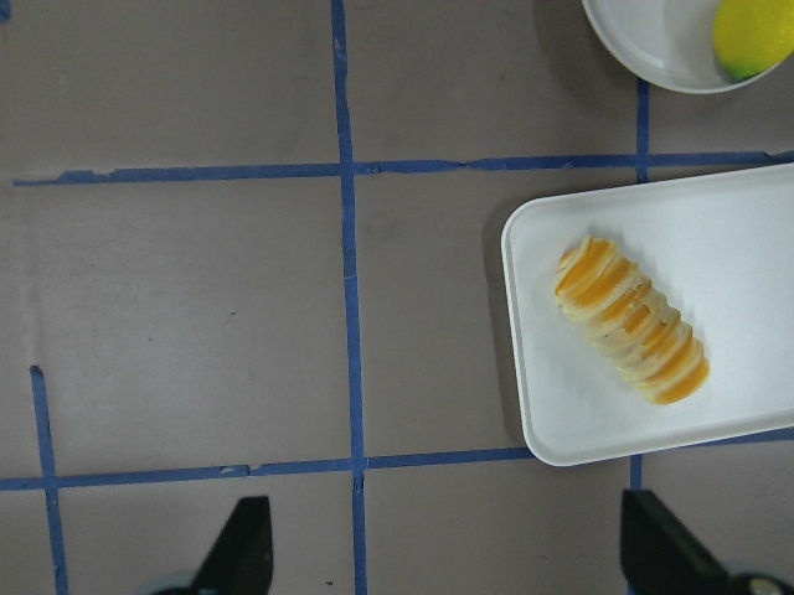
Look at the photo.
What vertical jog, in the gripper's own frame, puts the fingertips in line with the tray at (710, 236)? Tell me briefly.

Around 7.3 centimeters up, I think.

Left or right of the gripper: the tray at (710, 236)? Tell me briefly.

From what I can see, right.

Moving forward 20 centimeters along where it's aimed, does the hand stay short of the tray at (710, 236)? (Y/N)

Y

